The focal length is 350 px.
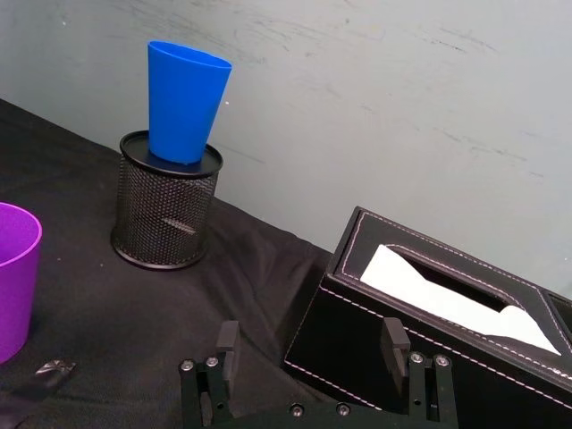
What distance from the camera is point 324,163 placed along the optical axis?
2.293ft

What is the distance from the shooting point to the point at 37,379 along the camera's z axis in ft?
0.65

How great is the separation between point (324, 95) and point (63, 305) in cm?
54.3

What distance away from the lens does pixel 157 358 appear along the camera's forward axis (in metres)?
0.23

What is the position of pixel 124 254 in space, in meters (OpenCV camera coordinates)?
(-0.141, 0.034, 0.306)

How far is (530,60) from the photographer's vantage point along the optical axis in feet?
1.76

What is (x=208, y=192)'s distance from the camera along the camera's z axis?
29.7cm

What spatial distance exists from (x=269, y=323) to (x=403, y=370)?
0.17 metres

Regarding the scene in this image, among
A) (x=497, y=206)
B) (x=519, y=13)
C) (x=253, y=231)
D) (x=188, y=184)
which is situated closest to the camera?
(x=188, y=184)

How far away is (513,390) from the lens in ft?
0.67

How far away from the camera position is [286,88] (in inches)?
26.17

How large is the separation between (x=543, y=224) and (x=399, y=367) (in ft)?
2.10

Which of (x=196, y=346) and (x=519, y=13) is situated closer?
(x=196, y=346)

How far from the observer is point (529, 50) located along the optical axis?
0.53m

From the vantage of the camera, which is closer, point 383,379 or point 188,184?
point 383,379

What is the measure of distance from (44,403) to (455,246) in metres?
0.68

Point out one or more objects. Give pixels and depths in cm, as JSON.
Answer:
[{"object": "purple cup", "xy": [13, 278], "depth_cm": 17.2}]

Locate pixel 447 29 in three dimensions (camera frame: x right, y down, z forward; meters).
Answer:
(0.257, -0.296, 0.553)
